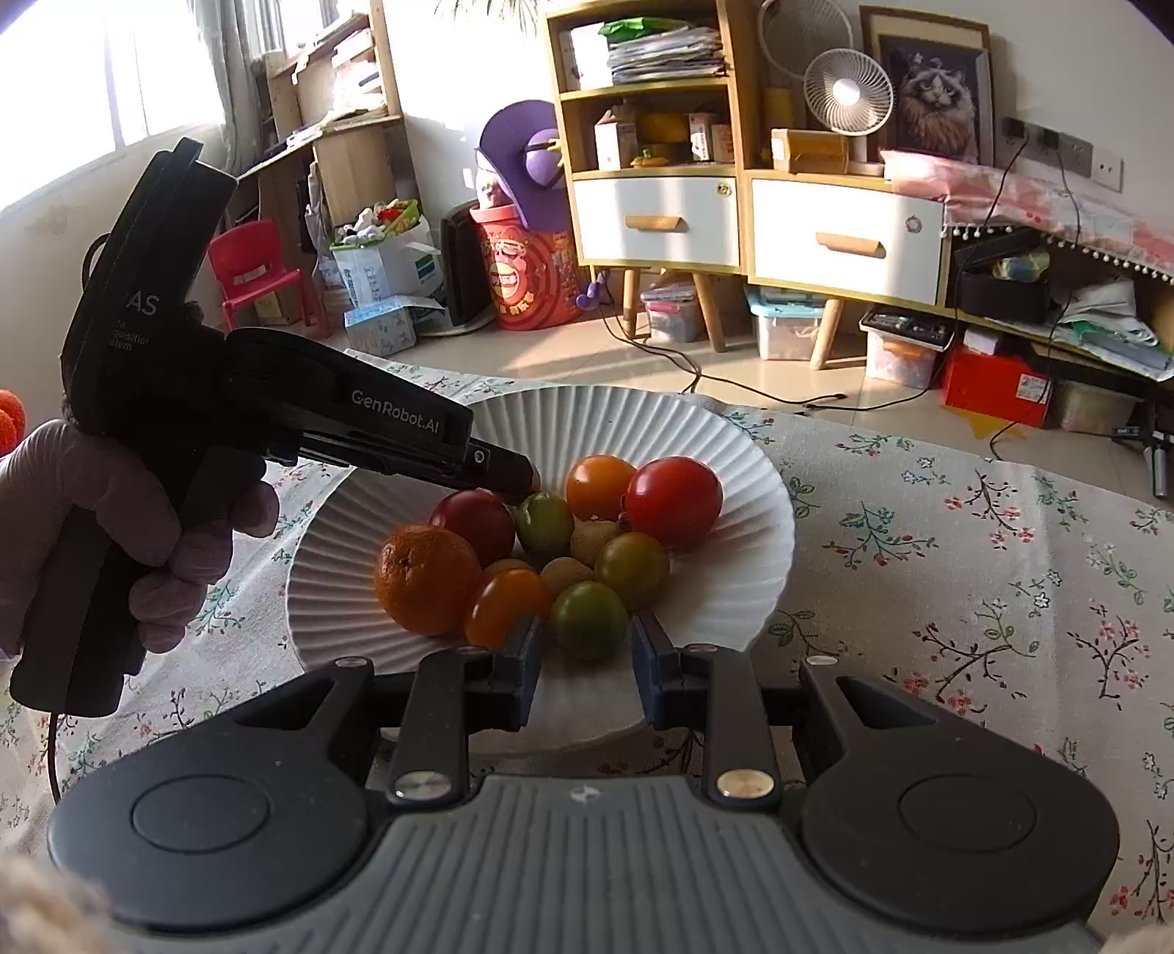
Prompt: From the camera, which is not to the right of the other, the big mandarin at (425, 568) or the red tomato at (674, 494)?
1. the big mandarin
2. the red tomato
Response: 1. the big mandarin

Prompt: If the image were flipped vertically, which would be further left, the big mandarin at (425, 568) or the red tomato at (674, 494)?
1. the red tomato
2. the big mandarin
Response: 2. the big mandarin

